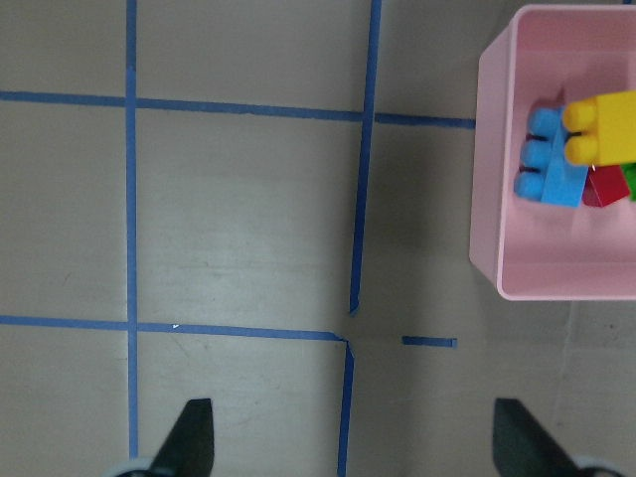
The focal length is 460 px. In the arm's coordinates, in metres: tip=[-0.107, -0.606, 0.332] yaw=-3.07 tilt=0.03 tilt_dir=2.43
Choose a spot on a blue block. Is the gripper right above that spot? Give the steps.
Blue block: pixel (555, 183)
Spot straight below the gripper: (328, 251)
Error right in the image ≈ 0.220 m
Error up in the image ≈ 0.068 m
Image right, in the arm's axes = (cos(yaw), sin(yaw)) = (cos(-3.07), sin(-3.07)) = (-0.997, -0.072)
Image up, in the arm's axes = (-sin(yaw), cos(yaw)) = (0.072, -0.997)
Move = error right × image right + error up × image up = 0.220 × (-0.997, -0.072) + 0.068 × (0.072, -0.997) = (-0.214, -0.084) m
Goal = tip + move = (-0.107, -0.606) + (-0.214, -0.084) = (-0.321, -0.690) m
Length of the move = √((-0.214)² + (-0.084)²) = 0.230 m
Lined up (within 0.02 m)? 0.230 ≥ 0.02, so no
